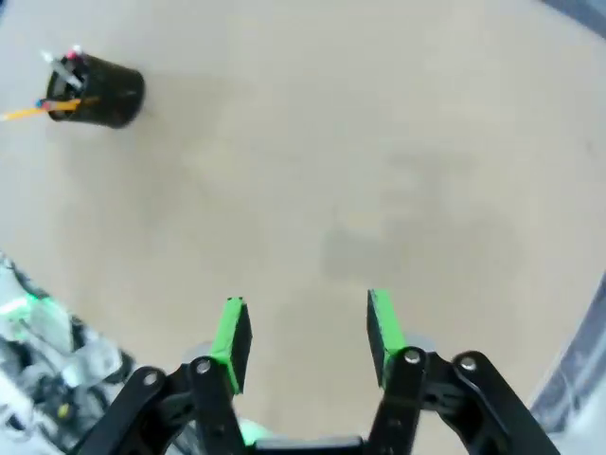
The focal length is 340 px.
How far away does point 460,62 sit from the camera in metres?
0.281

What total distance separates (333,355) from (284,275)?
10.2 cm

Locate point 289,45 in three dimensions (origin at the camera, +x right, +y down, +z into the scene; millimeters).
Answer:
(-15, -196, 320)

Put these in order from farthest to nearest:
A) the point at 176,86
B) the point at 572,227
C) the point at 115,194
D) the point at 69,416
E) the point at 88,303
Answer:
the point at 69,416 > the point at 88,303 > the point at 115,194 > the point at 176,86 > the point at 572,227

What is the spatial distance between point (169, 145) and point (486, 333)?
402 mm

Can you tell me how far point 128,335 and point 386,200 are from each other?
38.1 centimetres

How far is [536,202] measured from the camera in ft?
0.920

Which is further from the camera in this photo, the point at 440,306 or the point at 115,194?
the point at 115,194

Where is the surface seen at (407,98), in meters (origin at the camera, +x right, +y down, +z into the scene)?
(0.098, -0.130, 0.299)

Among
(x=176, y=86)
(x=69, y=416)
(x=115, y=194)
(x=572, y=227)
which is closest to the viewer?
(x=572, y=227)

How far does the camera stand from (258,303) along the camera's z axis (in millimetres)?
364

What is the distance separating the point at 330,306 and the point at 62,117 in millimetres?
360

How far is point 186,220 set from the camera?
372 millimetres

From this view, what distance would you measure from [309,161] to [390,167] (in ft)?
0.258

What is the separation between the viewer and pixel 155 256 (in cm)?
38.9

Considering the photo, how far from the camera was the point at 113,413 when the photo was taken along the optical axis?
0.251 feet

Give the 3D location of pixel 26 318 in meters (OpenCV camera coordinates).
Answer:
(-0.721, 0.214, 0.664)

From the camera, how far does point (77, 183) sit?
16.22 inches

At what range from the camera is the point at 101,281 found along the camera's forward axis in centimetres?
42.1

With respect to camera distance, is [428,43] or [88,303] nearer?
[428,43]

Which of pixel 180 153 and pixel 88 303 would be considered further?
pixel 88 303

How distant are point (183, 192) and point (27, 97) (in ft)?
1.348

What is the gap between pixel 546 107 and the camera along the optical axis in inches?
10.39
